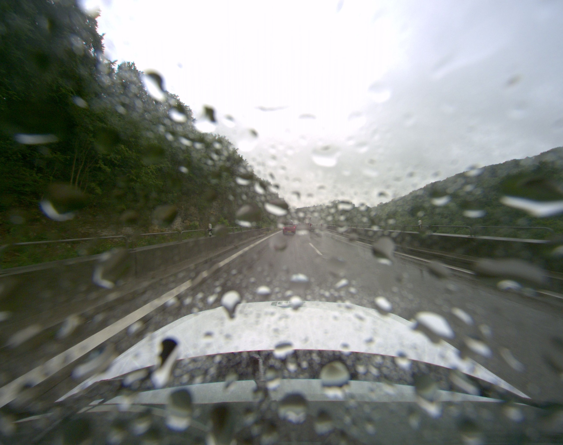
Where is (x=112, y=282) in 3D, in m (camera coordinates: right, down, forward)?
(-3.80, 1.32, 4.63)

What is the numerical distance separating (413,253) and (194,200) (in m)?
25.5

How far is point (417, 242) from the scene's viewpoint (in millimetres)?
11185

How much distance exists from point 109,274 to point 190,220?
23294 millimetres

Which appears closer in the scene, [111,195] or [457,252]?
[457,252]

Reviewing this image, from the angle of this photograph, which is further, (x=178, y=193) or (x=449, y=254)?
(x=178, y=193)

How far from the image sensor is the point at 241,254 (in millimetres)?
10223

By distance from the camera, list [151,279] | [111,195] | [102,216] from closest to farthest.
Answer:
[151,279] → [102,216] → [111,195]

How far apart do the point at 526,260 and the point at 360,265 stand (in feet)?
15.0

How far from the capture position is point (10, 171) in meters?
13.4

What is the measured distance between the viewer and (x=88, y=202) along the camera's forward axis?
1881 cm

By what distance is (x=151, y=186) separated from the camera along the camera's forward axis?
20326 mm

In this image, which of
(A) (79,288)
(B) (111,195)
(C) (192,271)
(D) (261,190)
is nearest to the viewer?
(A) (79,288)

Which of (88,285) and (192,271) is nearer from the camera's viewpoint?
(88,285)

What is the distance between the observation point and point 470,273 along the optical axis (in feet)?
19.8

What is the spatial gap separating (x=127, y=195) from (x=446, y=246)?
25.5 metres

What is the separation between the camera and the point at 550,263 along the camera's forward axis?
5.55 m

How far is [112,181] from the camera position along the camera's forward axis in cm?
1992

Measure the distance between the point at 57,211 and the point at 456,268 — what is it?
26244 mm

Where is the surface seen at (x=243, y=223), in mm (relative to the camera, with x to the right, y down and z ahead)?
(-6844, 408, 34364)

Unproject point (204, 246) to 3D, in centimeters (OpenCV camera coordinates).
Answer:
(-378, 116, 988)

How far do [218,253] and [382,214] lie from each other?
22889 mm

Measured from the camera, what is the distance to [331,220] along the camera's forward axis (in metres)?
72.8
